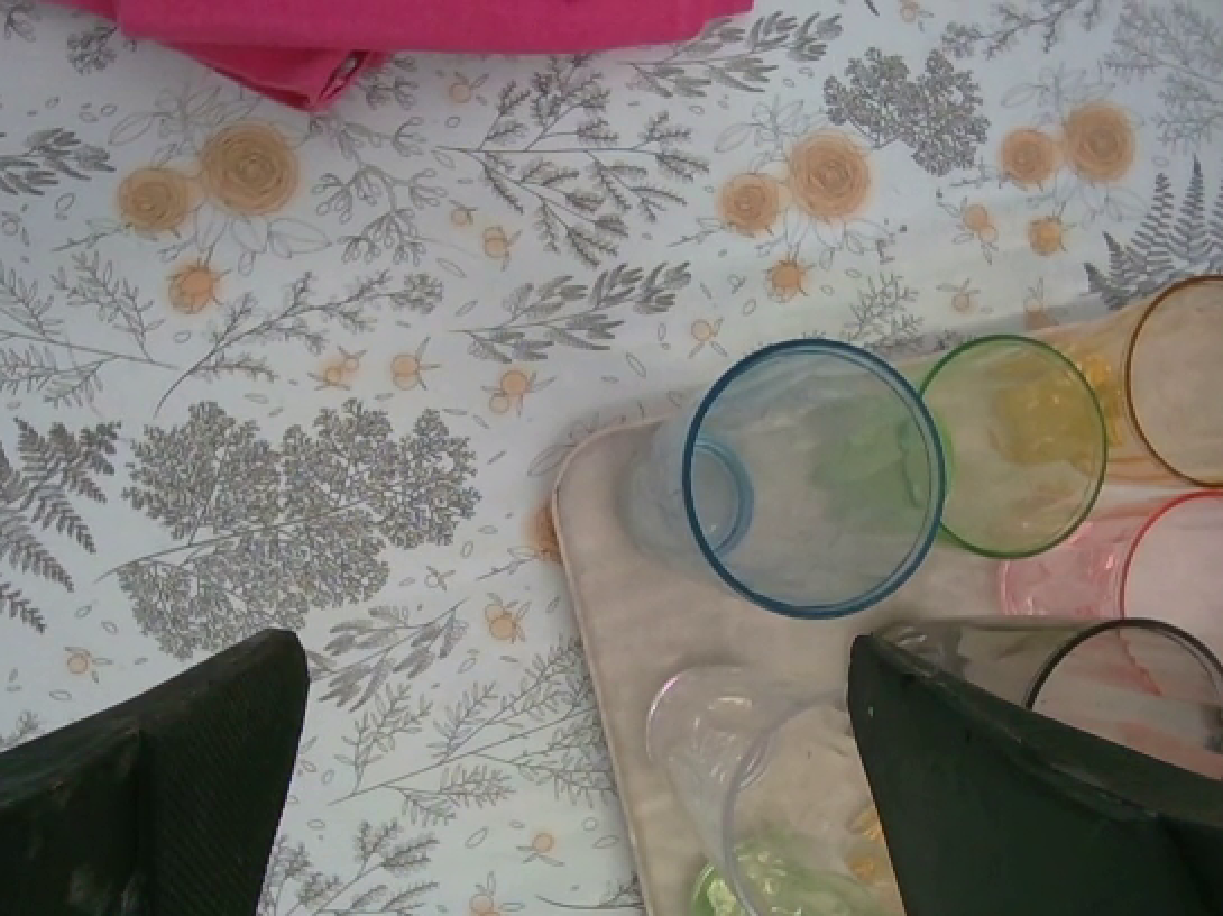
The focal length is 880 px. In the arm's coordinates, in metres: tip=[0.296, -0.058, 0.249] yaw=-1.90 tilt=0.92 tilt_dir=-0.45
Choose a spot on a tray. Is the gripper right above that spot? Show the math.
Tray: pixel (651, 623)
Spot straight below the gripper: (490, 603)
Offset right in the image ≈ 0.073 m
Offset up in the image ≈ -0.009 m
Image right, in the arm's axes = (cos(yaw), sin(yaw)) = (cos(-1.90), sin(-1.90)) = (-0.323, -0.946)
Image up, in the arm's axes = (-sin(yaw), cos(yaw)) = (0.946, -0.323)
Move = offset right × image right + offset up × image up = 0.073 × (-0.323, -0.946) + (-0.009) × (0.946, -0.323) = (-0.032, -0.066) m
Goal = tip + move = (0.296, -0.058) + (-0.032, -0.066) = (0.264, -0.124) m
Length of the move = √((-0.032)² + (-0.066)²) = 0.073 m
Lined up (within 0.02 m)? 0.073 ≥ 0.02, so no
